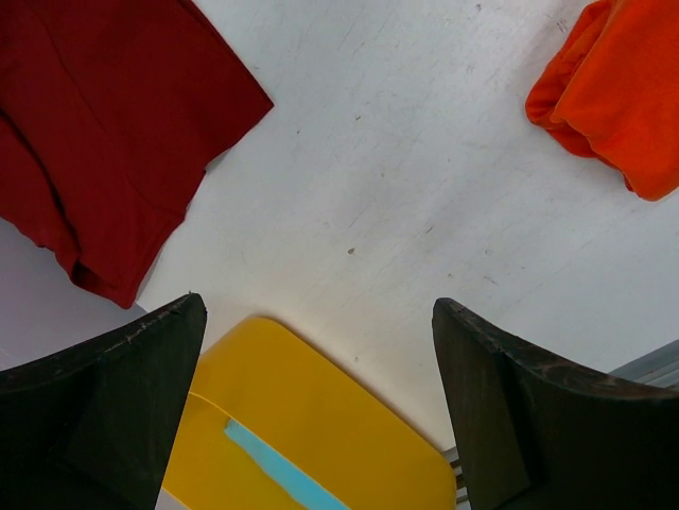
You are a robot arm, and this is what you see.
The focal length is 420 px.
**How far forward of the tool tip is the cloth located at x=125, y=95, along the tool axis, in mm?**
234 mm

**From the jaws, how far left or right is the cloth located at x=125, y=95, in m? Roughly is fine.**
left 0.16 m

